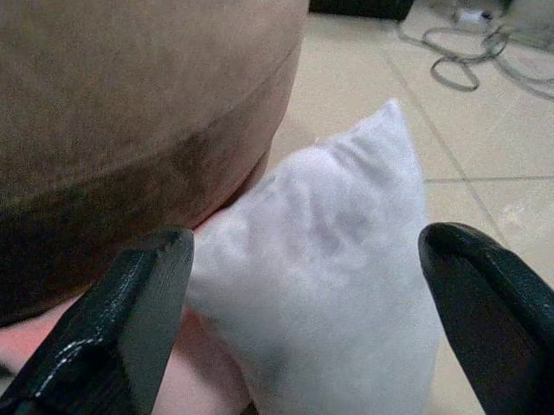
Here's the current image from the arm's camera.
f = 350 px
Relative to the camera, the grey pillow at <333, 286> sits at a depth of 24.4 centimetres.
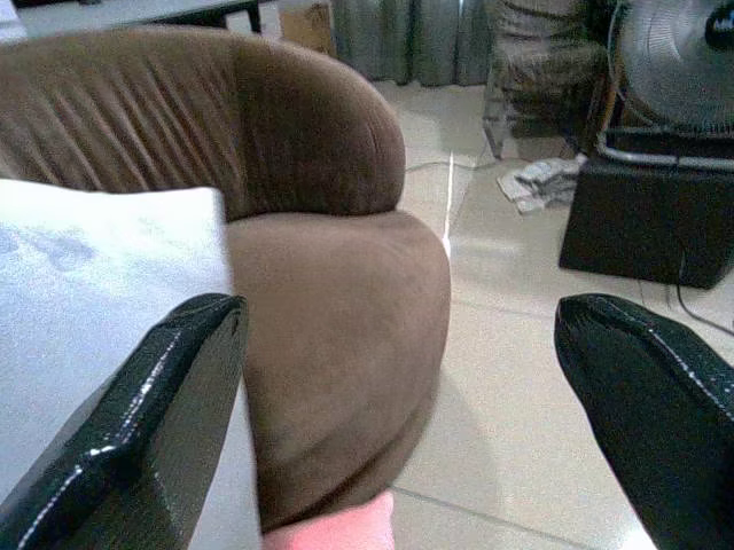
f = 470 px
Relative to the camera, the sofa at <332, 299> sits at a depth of 65.8 centimetres.
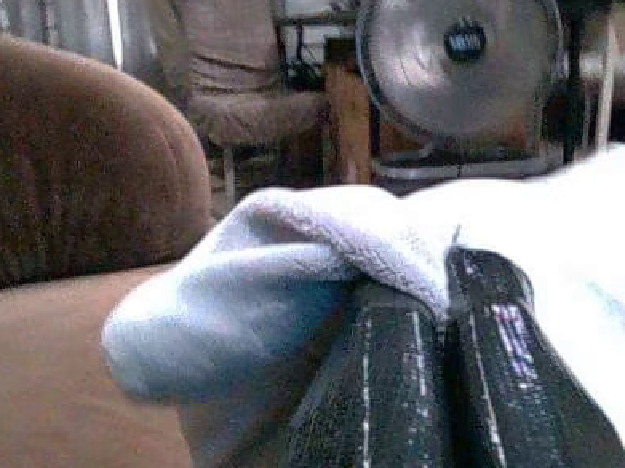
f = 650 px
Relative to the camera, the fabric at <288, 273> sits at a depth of 8.8 centimetres.
